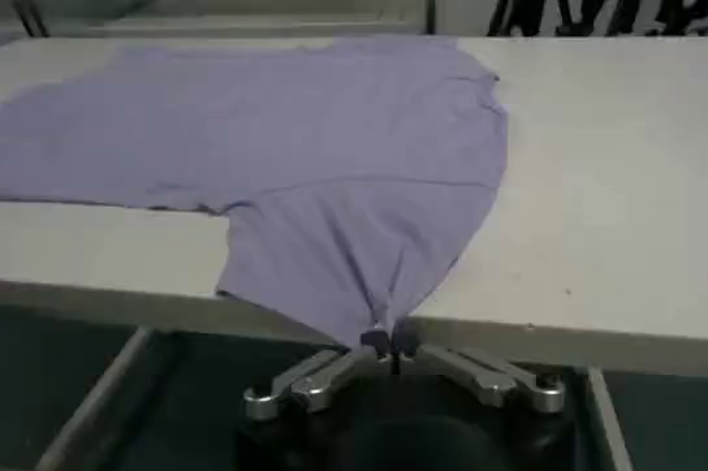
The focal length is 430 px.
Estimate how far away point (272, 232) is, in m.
0.296
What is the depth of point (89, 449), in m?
0.933
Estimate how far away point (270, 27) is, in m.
1.077
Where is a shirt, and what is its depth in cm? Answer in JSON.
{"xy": [311, 143], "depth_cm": 40.4}
